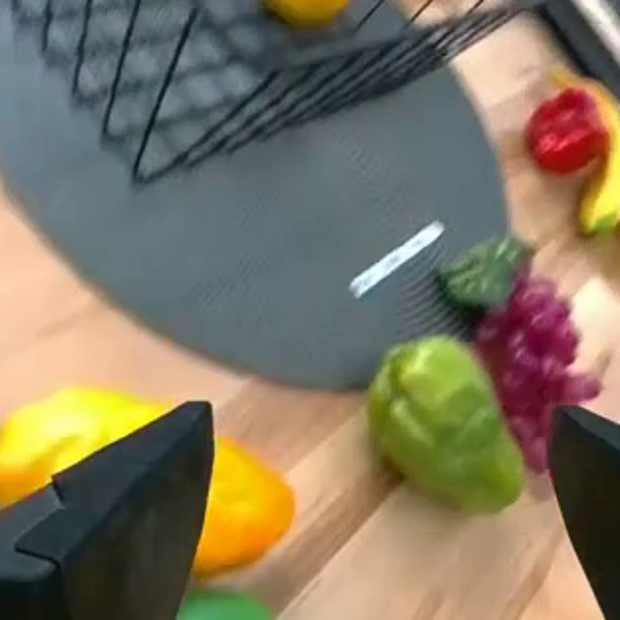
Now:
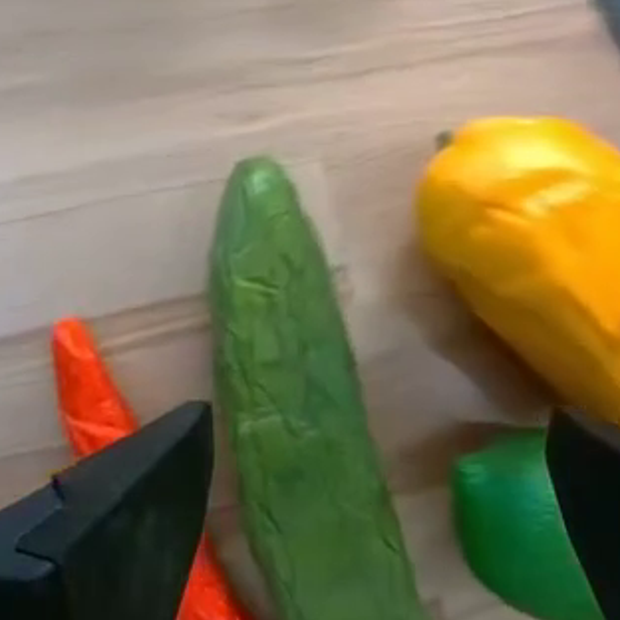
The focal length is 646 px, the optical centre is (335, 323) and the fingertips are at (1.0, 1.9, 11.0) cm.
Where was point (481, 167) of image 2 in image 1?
[18, 450]
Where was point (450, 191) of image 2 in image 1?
[0, 476]
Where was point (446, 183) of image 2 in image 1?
out of view
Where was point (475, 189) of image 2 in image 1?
[17, 468]
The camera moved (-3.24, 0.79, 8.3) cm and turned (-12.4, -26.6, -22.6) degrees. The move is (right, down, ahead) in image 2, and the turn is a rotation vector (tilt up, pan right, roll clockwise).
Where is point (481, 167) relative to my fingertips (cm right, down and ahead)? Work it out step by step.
Match in image 1: (18, 450)
Lens distortion: small
With the camera's turn undone = (18, 450) rotated by (12.4, 26.6, 22.6) degrees = (340, 242)
Parallax in x = 340 - 481 = -141 px
Pixels from centre = 340 - 335 = 5 px
Depth = (focal length * move right - pixels from centre * move ahead) / parallax = (646 * (-3.24) - 5 * 8.3) / (-141) = (-2093.04 - 41.5) / (-141) = -2134.54 / (-141) = 15.1 cm
Right of the camera = (x - centre x) * depth / focal length = (481 - 335) * 15.1 / 646 = 3.4 cm
Down from the camera = (y - centre y) * depth / focal length = (167 - 323) * 15.1 / 646 = -3.6 cm
Offset = (right, down, depth) - fingertips = (3.4, -3.6, 15.1) - (1.0, 1.9, 11.0) = (2.4, -5.5, 4.1) cm
Would closing now pinch that exact spot? no
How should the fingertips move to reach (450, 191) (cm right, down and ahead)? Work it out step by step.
Match in image 1: (0, 476)
Lens distortion: small
With the camera's turn undone = (0, 476) rotated by (12.4, 26.6, 22.6) degrees = (320, 258)
Parallax in x = 320 - 450 = -130 px
Pixels from centre = 320 - 335 = -15 px
Depth = (focal length * move right - pixels from centre * move ahead) / parallax = (646 * (-3.24) - (-15) * 8.3) / (-130) = (-2093.04 - (-124.5)) / (-130) = -1968.54 / (-130) = 15.1 cm
Right of the camera = (x - centre x) * depth / focal length = (450 - 335) * 15.1 / 646 = 2.7 cm
Down from the camera = (y - centre y) * depth / focal length = (191 - 323) * 15.1 / 646 = -3.1 cm
Offset = (right, down, depth) - fingertips = (2.7, -3.1, 15.1) - (1.0, 1.9, 11.0) = (1.7, -5.0, 4.1) cm
Would closing now pinch that exact spot? no
